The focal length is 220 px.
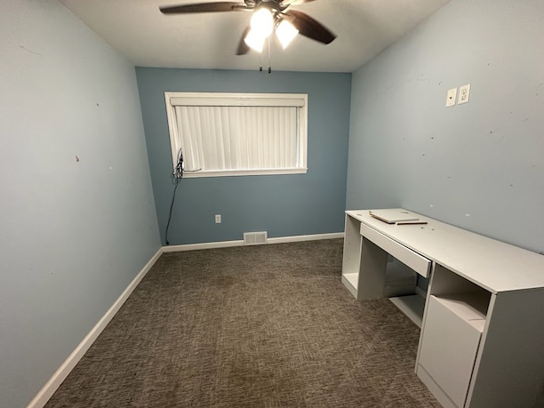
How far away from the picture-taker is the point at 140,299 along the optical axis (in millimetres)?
2072

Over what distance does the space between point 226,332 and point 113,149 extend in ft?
6.18

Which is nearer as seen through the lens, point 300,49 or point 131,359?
point 131,359

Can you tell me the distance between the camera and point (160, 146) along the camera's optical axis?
279 cm

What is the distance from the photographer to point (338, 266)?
8.43 ft

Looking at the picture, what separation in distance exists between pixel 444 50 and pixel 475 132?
69 cm

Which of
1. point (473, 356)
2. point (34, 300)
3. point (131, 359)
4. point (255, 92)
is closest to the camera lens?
point (473, 356)

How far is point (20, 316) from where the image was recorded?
3.59 feet

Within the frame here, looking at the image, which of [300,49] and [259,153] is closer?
[300,49]

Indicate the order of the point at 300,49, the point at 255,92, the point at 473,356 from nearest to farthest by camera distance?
the point at 473,356, the point at 300,49, the point at 255,92

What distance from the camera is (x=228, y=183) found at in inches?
118

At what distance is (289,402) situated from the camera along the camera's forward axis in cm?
117

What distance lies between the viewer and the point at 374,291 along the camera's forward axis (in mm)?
1981

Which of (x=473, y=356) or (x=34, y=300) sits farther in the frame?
(x=34, y=300)

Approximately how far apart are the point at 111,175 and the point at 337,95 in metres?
2.81

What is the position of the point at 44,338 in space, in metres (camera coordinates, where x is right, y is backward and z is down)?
(-1.27, -1.22, 0.75)

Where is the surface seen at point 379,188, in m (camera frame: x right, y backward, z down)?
(1.23, -2.52, -0.18)

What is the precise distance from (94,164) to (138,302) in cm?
127

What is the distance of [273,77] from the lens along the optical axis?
281 cm

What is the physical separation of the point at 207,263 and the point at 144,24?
2.37 meters

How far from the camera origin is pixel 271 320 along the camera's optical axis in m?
1.75

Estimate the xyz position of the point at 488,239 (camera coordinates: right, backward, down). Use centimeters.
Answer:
(137, -137, 23)

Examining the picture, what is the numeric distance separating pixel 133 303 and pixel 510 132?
3063 millimetres
